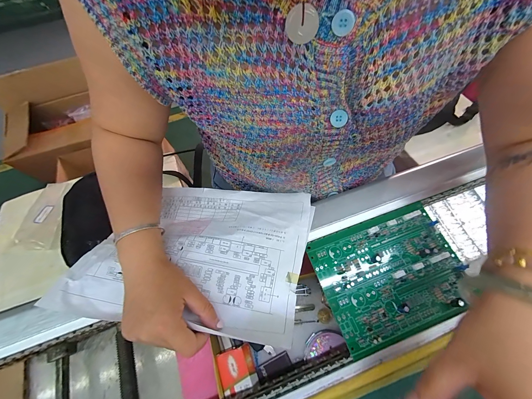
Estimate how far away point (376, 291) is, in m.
0.279
